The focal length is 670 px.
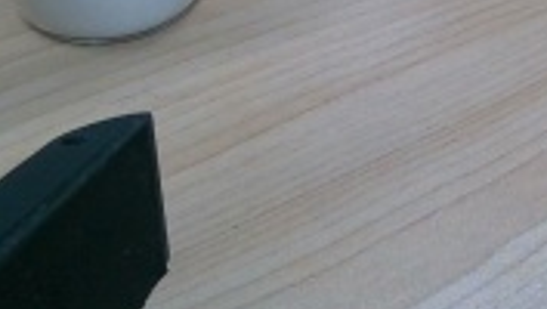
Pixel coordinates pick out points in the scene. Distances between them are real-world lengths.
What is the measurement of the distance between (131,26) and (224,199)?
0.082 metres

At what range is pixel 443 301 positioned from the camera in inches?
6.92

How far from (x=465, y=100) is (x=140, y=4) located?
117mm

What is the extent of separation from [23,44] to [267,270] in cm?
12.7

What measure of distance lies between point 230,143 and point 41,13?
8.7 centimetres

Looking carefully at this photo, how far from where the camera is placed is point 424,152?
20.5 cm

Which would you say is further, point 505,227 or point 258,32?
point 258,32

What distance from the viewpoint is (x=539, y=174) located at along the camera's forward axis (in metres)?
0.198

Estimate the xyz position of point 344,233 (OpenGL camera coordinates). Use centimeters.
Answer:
(2.0, -2.2, -18.9)

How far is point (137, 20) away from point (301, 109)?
0.069 meters

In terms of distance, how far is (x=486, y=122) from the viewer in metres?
0.214

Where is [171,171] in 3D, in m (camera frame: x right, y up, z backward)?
(-0.029, -0.005, -0.211)

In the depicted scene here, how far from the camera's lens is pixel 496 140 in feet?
0.679

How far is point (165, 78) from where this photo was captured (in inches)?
9.24

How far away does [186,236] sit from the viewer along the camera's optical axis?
0.196m

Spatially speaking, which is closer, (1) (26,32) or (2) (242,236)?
(2) (242,236)

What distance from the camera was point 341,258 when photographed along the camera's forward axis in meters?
0.185

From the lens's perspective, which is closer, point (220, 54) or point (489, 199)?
point (489, 199)

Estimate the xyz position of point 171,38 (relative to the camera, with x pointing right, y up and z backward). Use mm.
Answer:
(-35, 42, -247)

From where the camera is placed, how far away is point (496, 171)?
0.198 meters

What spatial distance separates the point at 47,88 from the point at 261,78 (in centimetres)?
6.9
